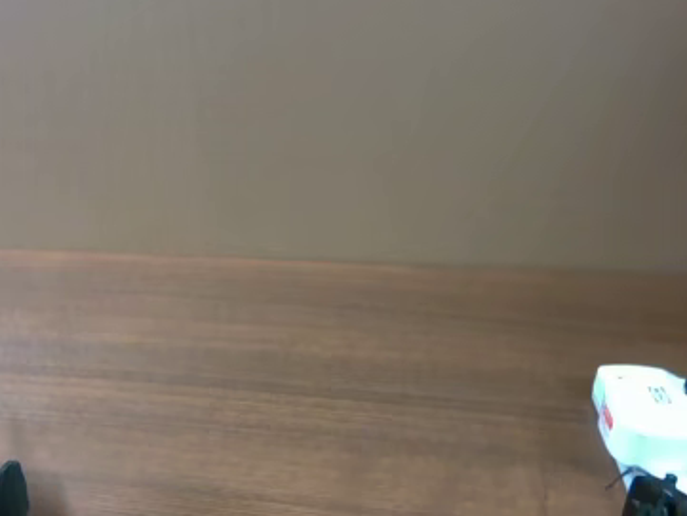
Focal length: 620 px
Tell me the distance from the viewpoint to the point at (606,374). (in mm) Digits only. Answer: 408
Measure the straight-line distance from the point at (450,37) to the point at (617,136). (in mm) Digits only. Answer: 177
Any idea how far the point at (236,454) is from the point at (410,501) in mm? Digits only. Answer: 110
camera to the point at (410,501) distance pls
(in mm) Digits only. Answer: 340
